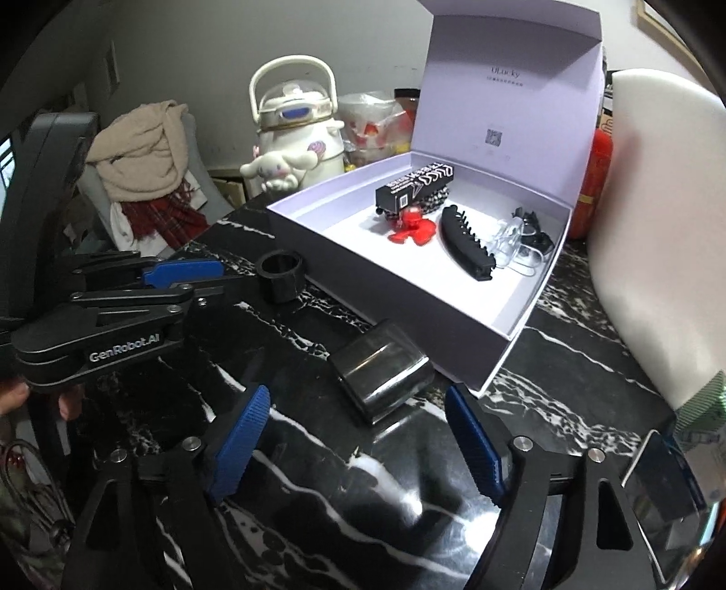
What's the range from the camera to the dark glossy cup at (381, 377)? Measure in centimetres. 14.0
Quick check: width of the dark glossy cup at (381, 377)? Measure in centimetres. 4.5
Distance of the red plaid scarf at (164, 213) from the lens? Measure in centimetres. 67.1
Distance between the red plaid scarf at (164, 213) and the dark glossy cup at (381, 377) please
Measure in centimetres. 87.2
